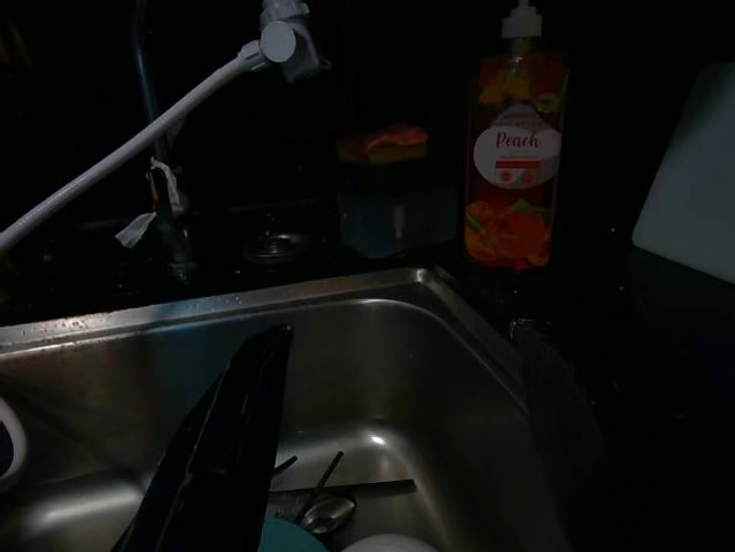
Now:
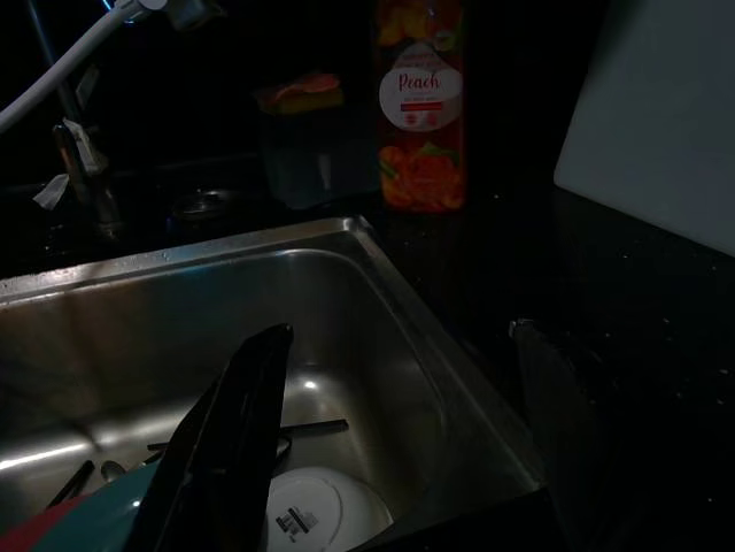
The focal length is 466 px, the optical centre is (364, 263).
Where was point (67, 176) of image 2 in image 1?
[151, 215]
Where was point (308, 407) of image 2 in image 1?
[370, 465]
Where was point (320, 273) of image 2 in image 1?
[396, 324]
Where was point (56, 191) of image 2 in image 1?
[138, 230]
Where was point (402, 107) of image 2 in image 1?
[497, 164]
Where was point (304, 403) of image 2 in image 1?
[367, 459]
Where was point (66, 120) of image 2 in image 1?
[154, 160]
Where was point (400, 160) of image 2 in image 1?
[489, 215]
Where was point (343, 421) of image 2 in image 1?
[410, 481]
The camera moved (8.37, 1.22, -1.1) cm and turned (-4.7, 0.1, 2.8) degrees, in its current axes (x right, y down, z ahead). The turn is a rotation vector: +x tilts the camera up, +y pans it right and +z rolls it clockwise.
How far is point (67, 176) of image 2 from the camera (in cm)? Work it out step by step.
Same point in image 1: (151, 215)
Lens distortion: small
With the camera's turn undone = (151, 215) rotated by (4.7, -0.1, -2.8) degrees = (145, 187)
Disparity in x = 145 - 67 = 78 px
Pixels from centre = 145 - 364 = -219 px
Depth = (focal length × move right - pixels from centre × move ahead) / disparity = (466 × 8.37 - (-219) × (-1.1)) / 78 = (3900.42 - 240.9) / 78 = 3659.52 / 78 = 46.9 cm
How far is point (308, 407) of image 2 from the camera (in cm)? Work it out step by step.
Same point in image 1: (370, 465)
Lens distortion: small
With the camera's turn undone = (370, 465) rotated by (4.7, -0.1, -2.8) degrees = (378, 421)
Disparity in x = 378 - 308 = 70 px
Pixels from centre = 378 - 364 = 14 px
Depth = (focal length × move right - pixels from centre × move ahead) / disparity = (466 × 8.37 - 14 × (-1.1)) / 70 = (3900.42 - (-15.4)) / 70 = 3915.82 / 70 = 55.9 cm
